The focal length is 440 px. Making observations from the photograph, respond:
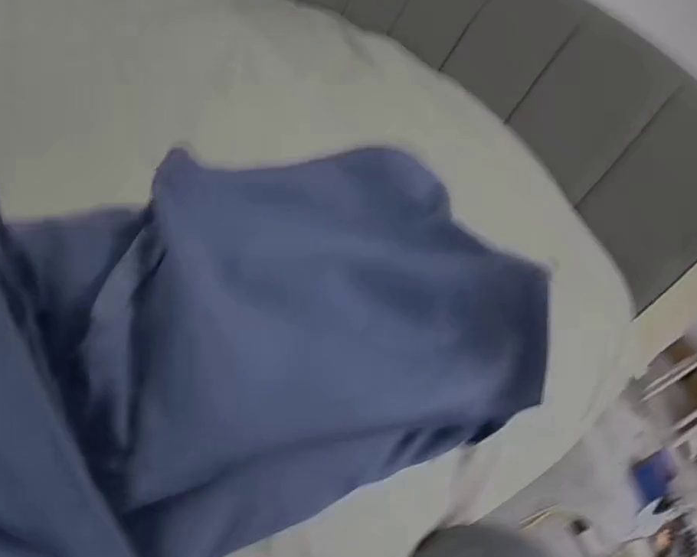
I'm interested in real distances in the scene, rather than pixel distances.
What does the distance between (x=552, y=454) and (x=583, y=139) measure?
0.441m

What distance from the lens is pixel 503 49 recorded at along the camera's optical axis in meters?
0.610

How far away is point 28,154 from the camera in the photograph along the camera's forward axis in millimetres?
185

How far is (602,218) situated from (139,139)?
0.538m

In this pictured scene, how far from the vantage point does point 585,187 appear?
54.1 centimetres

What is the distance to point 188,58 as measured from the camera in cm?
36.6

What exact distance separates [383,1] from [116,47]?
2.030 ft

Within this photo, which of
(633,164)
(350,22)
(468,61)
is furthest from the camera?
(350,22)

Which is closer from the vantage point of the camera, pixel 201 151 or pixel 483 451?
pixel 483 451

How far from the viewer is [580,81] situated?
534mm

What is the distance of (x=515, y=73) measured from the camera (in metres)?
0.601

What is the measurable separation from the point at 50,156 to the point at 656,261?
0.611 meters

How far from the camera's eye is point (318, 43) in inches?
25.22

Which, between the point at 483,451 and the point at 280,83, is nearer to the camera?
the point at 483,451

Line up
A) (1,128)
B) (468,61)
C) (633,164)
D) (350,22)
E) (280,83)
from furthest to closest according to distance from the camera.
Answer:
(350,22) > (468,61) > (633,164) > (280,83) > (1,128)

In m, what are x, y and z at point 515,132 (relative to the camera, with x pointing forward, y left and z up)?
(0.609, -0.246, 0.223)

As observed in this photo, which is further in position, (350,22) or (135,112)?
(350,22)

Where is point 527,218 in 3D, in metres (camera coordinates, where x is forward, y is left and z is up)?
(0.554, -0.235, 0.087)

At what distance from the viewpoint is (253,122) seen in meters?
0.334

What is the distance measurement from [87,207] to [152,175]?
5.0 centimetres

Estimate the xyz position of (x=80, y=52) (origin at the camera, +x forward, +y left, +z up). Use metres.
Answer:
(0.285, 0.202, 0.198)

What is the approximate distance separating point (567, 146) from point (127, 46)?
53.6 cm

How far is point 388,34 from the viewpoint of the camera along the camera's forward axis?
0.758 m
